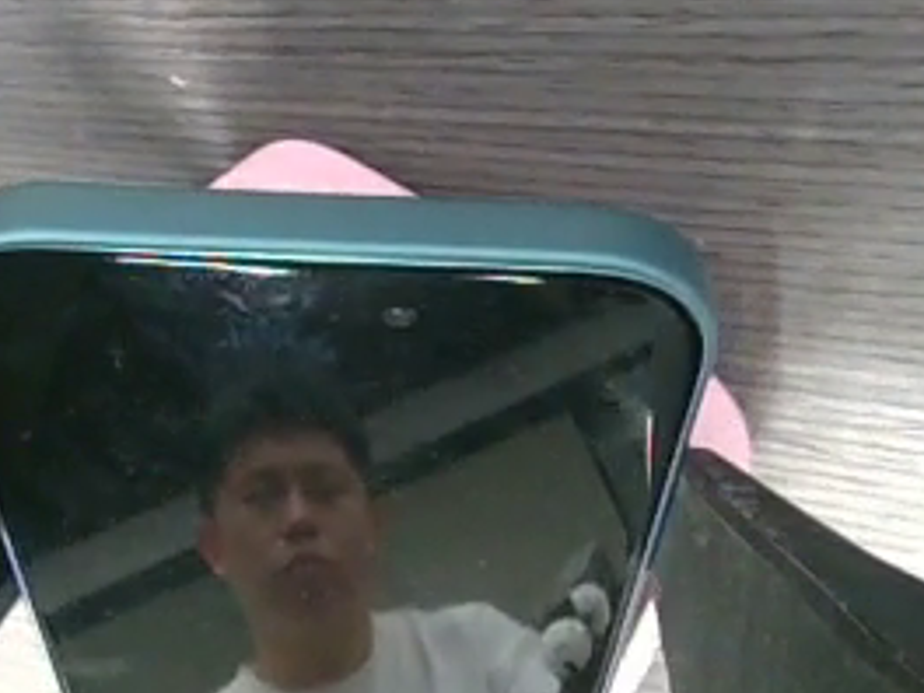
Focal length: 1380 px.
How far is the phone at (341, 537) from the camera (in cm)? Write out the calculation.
Physical span ≈ 6.9 cm
Endpoints: (0, 525), (651, 548)
Span in the image = √((651 - 0)² + (548 - 525)²) = 651 px
Distance from the camera = focal length × physical span / span in the image = 1380 × 6.9 / 651 = 14.6 cm
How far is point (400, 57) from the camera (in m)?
0.160
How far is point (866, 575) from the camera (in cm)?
10.2
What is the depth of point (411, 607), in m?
0.155
